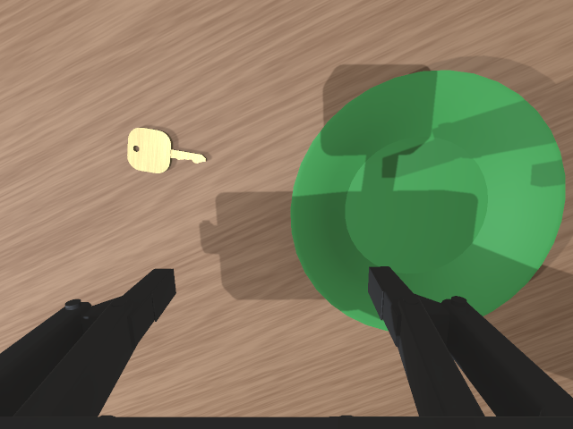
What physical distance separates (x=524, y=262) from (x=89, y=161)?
292 millimetres

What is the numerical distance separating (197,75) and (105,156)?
0.082 m

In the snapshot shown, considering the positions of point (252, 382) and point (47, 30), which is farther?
point (252, 382)

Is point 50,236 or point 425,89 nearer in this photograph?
point 425,89

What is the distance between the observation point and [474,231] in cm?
22.7

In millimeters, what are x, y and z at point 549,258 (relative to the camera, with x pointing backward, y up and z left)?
(-235, -31, -184)

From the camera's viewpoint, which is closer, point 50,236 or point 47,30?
point 47,30

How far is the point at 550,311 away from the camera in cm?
24.5

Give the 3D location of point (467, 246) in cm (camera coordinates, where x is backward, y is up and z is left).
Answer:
(-22.9, -2.2, -12.4)

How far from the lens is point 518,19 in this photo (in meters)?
0.197

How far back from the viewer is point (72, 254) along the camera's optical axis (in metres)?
0.241

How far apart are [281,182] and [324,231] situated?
44 mm

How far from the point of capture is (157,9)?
0.199 metres

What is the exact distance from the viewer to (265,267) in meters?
0.241

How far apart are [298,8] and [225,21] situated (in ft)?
0.145

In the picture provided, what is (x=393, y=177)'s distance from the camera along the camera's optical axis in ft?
0.716

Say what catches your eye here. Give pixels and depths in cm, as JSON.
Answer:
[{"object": "key", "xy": [155, 151], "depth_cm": 21.7}, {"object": "plate", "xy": [429, 193], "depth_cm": 22.1}]

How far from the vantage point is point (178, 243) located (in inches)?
9.34
